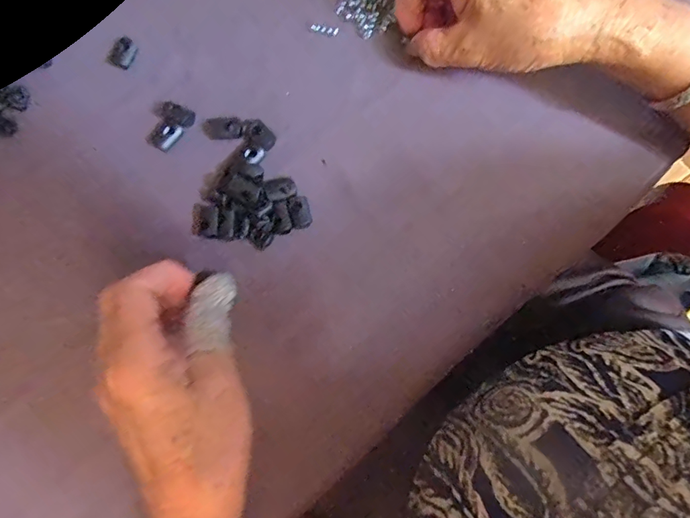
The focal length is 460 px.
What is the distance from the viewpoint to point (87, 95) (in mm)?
324

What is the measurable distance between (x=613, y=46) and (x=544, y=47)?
0.04 m

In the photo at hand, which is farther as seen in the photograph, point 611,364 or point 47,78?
point 47,78

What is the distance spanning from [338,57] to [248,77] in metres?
0.07

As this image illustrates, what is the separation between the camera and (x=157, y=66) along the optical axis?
1.076 ft

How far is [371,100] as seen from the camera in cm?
32.5

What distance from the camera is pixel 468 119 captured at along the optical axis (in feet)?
1.07

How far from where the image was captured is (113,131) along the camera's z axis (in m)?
0.32

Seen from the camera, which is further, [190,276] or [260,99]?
[260,99]

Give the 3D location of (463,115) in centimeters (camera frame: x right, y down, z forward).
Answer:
(8.4, -10.1, 32.6)

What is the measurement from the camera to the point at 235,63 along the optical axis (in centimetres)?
32.9

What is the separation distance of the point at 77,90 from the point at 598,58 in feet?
1.10

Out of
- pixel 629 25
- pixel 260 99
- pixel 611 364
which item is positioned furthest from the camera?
pixel 260 99

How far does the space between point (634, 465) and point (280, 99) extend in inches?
11.85

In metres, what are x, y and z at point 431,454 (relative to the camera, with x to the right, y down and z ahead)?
(0.060, 0.137, 0.323)

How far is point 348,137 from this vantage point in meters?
0.32

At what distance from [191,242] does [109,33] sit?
170mm

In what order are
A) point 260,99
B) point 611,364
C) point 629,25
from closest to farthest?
point 629,25
point 611,364
point 260,99

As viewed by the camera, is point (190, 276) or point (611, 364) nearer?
point (190, 276)

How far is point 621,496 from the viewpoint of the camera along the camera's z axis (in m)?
0.23

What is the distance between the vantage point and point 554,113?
32.1 centimetres

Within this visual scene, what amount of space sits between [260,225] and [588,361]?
0.750 ft

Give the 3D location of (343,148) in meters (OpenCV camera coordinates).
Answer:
(-0.001, -0.076, 0.318)
